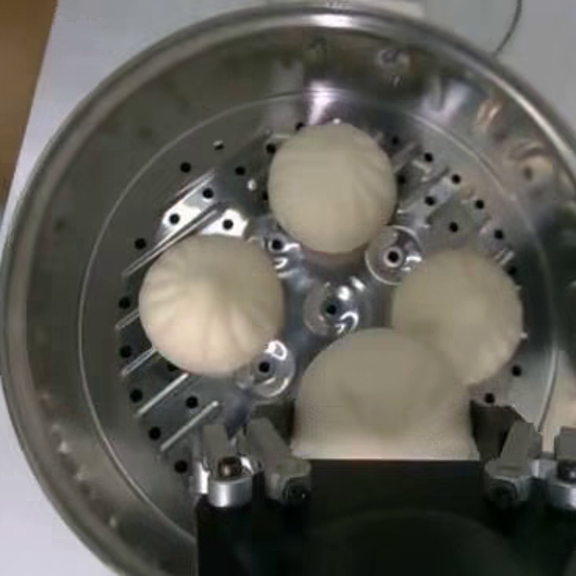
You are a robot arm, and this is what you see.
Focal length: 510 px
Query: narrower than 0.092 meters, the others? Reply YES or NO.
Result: YES.
